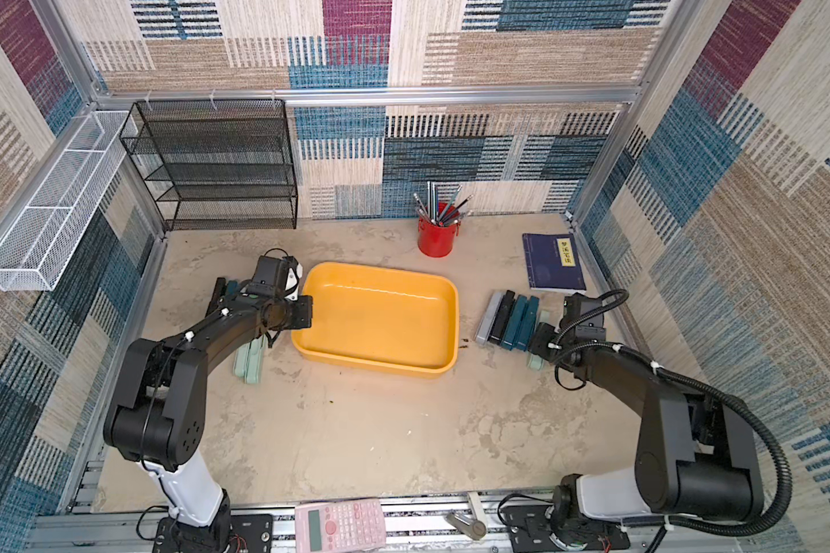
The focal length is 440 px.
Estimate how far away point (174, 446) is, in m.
0.470
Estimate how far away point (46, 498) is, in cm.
80.1
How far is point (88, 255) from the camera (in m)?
0.936
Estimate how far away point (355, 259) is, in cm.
115.0
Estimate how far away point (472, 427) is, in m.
0.873
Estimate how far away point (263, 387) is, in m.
0.932
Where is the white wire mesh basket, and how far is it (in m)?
(35, 247), 0.722 m
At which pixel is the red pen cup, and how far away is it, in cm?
(435, 240), 111.5 cm
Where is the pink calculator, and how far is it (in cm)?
(331, 526), 75.1 cm
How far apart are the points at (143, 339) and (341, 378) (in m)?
0.507
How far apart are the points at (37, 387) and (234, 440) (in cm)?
36.5
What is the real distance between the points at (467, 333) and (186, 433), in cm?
68.7
